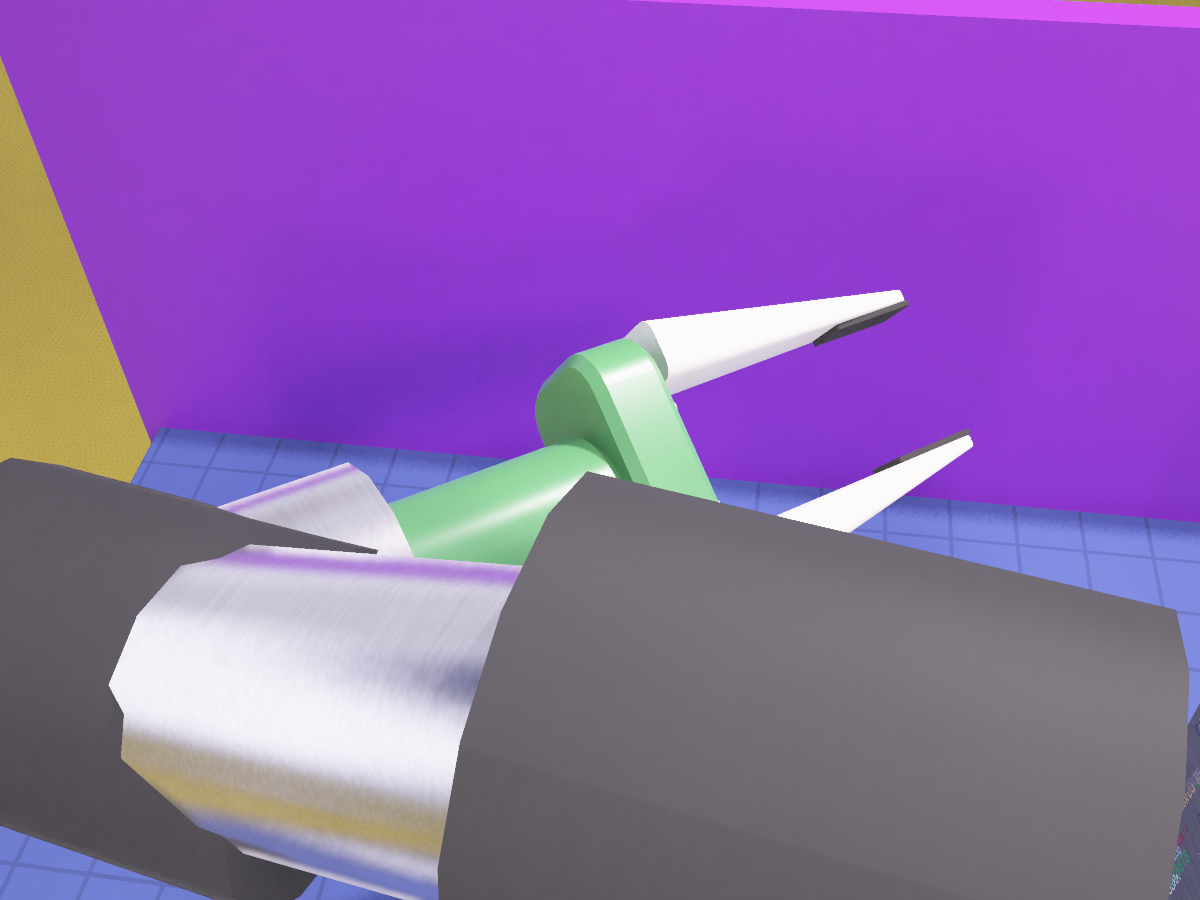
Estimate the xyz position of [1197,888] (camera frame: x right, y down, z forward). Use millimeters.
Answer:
(238, 174, 515)

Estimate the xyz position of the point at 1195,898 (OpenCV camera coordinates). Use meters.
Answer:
(0.238, 0.179, 0.517)

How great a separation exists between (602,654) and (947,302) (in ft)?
1.81

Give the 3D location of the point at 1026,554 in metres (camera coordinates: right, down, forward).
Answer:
(0.261, 0.064, 0.793)

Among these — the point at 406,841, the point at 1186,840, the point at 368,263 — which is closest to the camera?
the point at 406,841

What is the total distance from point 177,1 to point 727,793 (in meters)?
0.58

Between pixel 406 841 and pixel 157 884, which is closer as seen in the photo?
pixel 406 841

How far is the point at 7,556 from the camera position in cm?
32.4

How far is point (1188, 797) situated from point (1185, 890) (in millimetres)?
41

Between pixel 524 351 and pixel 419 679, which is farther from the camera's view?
pixel 524 351

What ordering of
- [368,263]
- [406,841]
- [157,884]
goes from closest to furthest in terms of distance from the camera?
[406,841]
[157,884]
[368,263]

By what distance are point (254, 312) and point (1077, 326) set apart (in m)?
0.48

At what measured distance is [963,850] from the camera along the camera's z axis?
19.0 centimetres

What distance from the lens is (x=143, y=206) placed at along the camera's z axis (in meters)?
0.75

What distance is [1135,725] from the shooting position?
0.20 m

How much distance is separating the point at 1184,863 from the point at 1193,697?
0.718ft

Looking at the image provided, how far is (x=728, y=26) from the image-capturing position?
616 mm

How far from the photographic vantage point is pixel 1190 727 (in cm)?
50.9

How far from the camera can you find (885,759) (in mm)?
195

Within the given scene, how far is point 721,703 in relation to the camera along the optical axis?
20.2 cm

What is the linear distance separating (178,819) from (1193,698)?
600 millimetres

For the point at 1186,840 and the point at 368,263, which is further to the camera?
the point at 368,263

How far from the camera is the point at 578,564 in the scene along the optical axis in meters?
0.22
